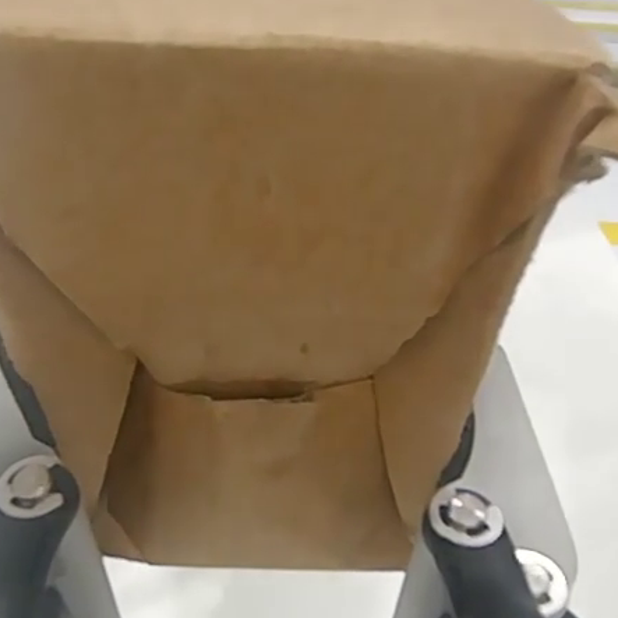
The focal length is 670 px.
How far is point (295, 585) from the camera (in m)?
0.287
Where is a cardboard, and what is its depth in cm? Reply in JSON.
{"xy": [257, 162], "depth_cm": 6.7}
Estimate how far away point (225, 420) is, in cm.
9.6
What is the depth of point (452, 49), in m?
0.060
